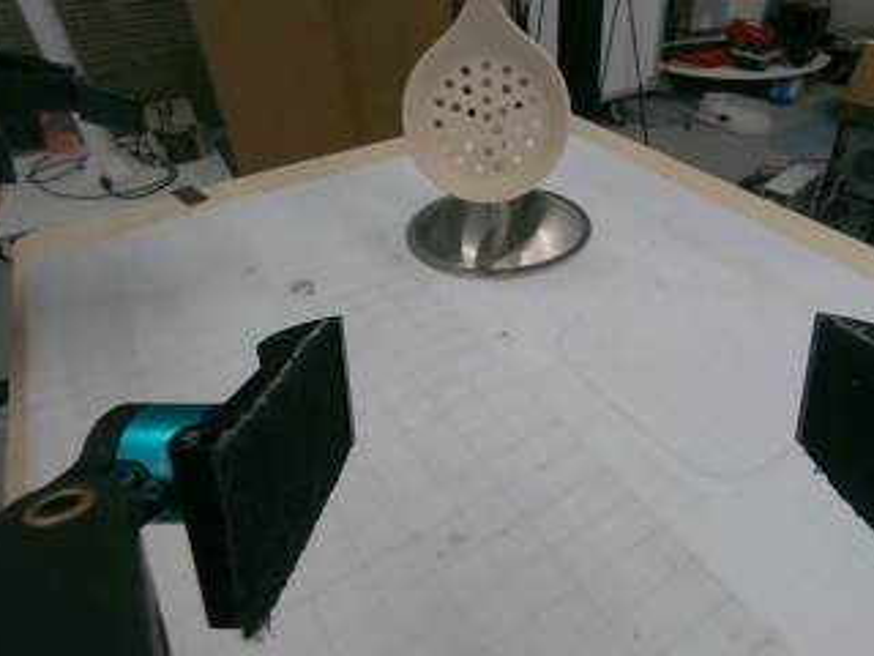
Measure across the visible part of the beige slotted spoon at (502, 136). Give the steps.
True size ≈ 11.1 cm
Edge pixels: (409, 141), (567, 134)
Apparent size = √((567 − 409)² + (141 − 134)²) = 158 px
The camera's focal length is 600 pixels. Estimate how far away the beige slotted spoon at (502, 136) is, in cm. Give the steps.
Depth = focal length × true size ÷ apparent size = 600 × 11.1 ÷ 158 = 42.2 cm
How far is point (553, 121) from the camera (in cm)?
41.6
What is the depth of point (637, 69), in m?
2.44
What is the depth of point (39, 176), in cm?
200.3
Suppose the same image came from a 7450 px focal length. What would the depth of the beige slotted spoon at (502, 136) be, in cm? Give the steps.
Depth = focal length × true size ÷ apparent size = 7450 × 11.1 ÷ 158 = 523.4 cm
